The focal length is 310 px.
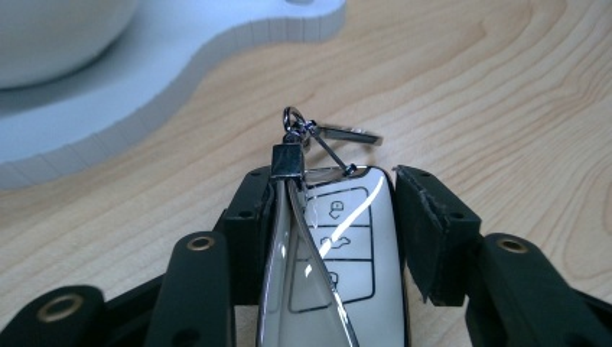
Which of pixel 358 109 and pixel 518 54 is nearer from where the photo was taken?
pixel 358 109

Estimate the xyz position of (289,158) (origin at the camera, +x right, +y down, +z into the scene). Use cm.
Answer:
(-0.5, -0.5, 10.0)

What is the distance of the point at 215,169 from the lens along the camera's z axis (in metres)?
0.136

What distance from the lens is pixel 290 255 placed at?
85 mm

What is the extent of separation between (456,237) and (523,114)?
0.129 meters

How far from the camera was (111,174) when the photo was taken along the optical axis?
13.3cm

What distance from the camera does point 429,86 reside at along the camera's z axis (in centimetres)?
17.2

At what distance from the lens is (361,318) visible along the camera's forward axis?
0.253 ft

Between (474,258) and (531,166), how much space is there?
0.331 feet

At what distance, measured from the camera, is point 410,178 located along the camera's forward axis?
3.67 inches

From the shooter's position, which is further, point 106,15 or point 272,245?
point 106,15

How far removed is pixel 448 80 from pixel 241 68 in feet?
0.378

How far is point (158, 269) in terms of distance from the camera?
0.368 feet

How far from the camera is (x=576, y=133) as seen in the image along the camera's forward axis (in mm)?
156

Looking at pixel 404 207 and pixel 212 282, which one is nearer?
pixel 212 282

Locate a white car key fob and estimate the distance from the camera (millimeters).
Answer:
(332, 275), 83 millimeters

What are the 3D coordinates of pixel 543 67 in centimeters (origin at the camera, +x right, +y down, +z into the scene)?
(14.0, -6.3, 18.4)

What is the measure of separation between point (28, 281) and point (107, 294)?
0.029 metres
